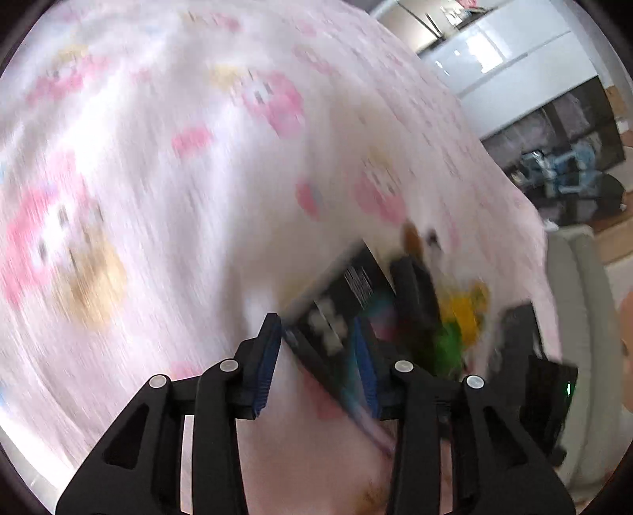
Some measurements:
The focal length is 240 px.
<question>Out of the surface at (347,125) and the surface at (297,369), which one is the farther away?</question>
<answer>The surface at (347,125) is deeper.</answer>
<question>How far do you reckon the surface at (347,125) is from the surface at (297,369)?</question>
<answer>About 23.8 cm, straight-line.</answer>
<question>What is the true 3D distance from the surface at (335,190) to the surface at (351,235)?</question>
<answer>It comes to 4.0 cm.</answer>
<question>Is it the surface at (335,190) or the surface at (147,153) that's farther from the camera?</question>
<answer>Farther: the surface at (335,190)</answer>
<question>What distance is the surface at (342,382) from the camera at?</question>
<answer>Looks like 14.3 cm.</answer>
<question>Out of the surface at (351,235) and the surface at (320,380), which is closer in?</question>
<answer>the surface at (320,380)</answer>
